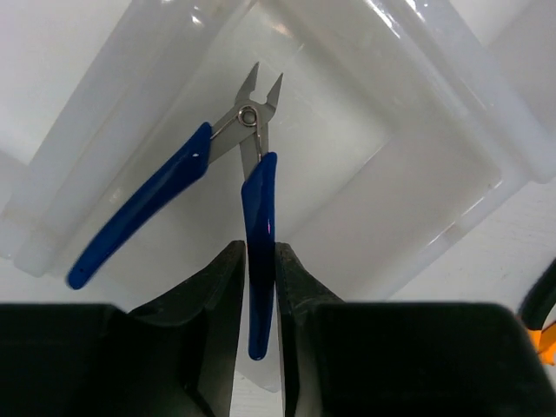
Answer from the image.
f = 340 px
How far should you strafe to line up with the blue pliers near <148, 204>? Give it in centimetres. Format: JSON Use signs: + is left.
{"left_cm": 4.8}

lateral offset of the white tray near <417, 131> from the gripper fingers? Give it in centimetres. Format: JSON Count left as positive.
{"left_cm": -8.5}

